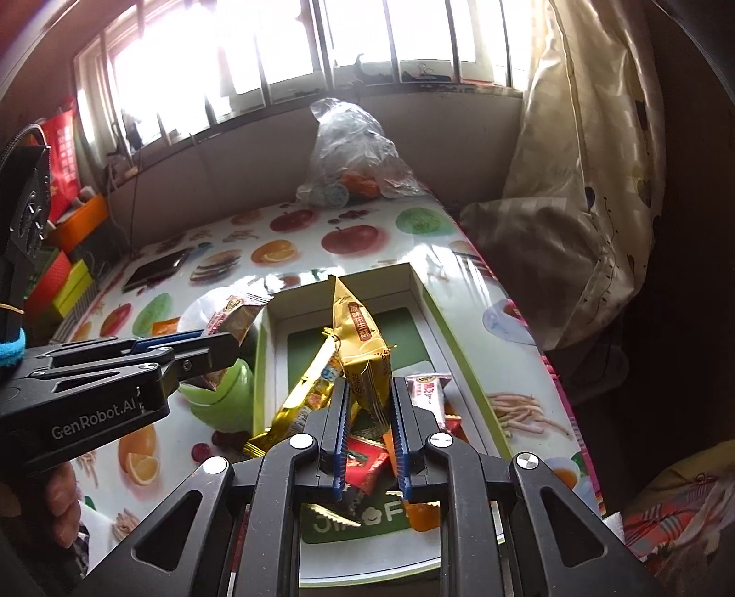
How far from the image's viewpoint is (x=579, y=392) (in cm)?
48.6

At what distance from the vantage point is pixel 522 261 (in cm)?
49.6

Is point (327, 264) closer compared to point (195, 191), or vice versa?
point (327, 264)

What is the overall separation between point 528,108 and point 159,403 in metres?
0.731

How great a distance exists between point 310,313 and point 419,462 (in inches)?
8.95

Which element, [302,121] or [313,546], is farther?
[302,121]

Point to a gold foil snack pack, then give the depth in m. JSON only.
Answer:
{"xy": [361, 349], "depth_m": 0.110}

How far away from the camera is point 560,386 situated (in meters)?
0.186

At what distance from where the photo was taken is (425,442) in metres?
0.077

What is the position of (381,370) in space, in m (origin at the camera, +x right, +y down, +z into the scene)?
(0.006, 0.022, 0.107)

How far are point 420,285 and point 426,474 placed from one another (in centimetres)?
19.8

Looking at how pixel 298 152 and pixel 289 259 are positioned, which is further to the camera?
pixel 298 152

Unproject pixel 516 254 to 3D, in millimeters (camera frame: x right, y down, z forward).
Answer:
(300, -117, 502)

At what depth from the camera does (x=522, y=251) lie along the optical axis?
0.492m

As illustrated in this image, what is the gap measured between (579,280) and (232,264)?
0.610 metres

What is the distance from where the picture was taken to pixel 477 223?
0.579m

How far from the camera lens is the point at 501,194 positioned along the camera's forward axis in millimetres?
603

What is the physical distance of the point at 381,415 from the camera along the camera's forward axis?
0.359 ft
